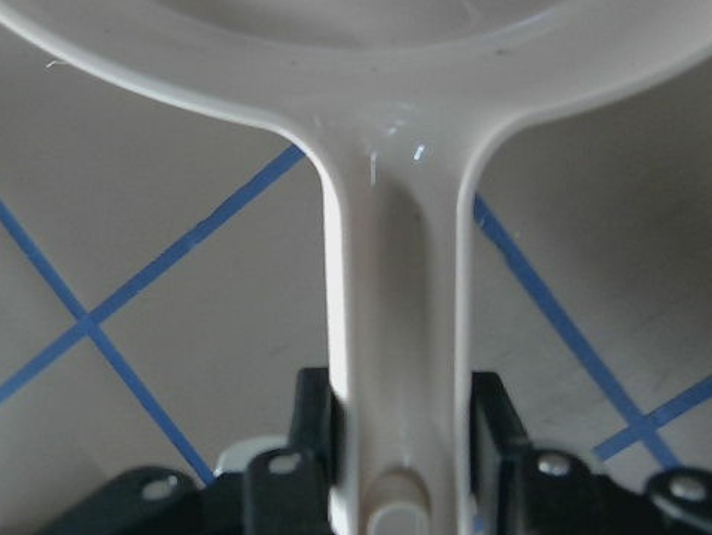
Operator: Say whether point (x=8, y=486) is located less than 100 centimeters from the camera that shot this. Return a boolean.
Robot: true
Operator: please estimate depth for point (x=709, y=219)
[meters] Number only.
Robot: 0.336
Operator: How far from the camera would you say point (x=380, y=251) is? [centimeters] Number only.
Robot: 14.4
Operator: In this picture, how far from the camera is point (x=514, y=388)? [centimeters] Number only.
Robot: 36.5
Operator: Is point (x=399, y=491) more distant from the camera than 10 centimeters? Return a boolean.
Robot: true
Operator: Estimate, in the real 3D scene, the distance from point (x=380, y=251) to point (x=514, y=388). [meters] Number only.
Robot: 0.243
